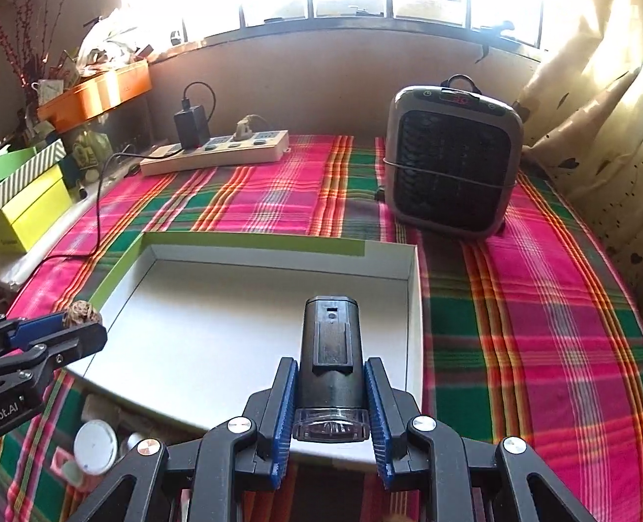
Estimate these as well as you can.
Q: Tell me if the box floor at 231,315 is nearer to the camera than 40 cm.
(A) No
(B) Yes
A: B
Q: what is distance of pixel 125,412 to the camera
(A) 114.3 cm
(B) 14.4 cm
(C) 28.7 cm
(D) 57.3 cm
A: B
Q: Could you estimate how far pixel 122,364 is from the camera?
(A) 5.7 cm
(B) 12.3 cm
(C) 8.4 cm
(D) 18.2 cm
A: D
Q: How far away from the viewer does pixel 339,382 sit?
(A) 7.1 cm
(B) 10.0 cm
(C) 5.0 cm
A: B
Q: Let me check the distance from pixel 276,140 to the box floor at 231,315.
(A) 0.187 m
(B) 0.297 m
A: B
